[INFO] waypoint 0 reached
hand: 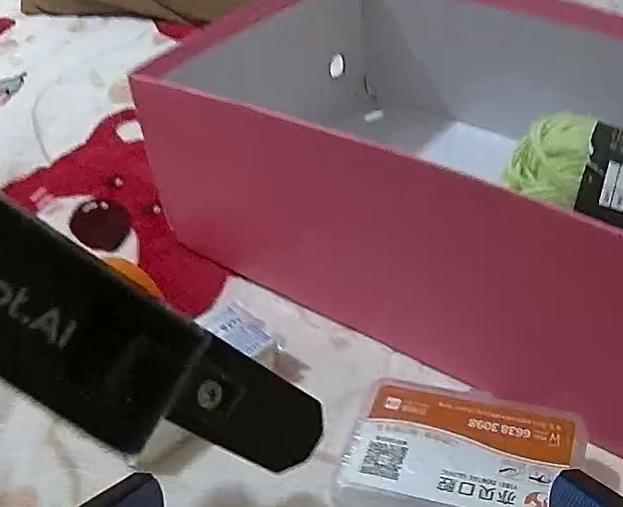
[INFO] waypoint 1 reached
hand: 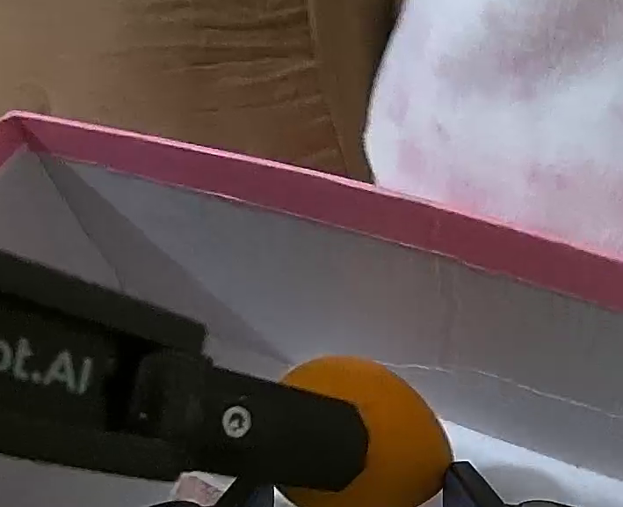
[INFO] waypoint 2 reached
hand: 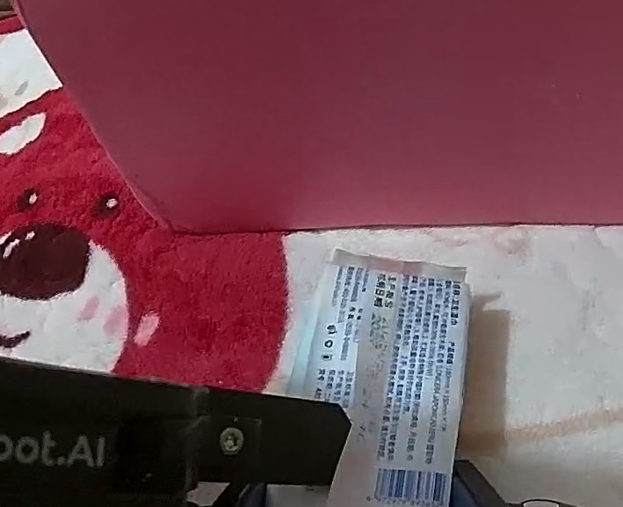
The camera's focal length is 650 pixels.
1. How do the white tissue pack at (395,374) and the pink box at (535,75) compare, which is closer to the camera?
The white tissue pack is the nearer one.
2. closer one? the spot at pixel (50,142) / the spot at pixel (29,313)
The spot at pixel (29,313) is in front.
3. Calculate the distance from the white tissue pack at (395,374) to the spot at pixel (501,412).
Close to 4.4 centimetres.
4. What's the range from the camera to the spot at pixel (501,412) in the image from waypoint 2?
15.7 centimetres from the camera.
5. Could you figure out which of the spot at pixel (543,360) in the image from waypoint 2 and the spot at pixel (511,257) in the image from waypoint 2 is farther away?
It's the spot at pixel (511,257) in the image from waypoint 2.
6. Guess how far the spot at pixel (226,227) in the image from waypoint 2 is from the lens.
The spot at pixel (226,227) in the image from waypoint 2 sits about 22.7 centimetres away.
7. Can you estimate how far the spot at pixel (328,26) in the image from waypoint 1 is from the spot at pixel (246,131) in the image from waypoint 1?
I'd say 5.1 centimetres.
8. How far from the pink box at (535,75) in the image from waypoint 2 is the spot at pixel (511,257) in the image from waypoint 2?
Around 6.0 centimetres.
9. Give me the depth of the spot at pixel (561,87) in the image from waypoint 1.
It's about 17.4 centimetres away.
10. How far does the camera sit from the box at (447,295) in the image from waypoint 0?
The camera is 25.6 centimetres from the box at (447,295) in the image from waypoint 0.
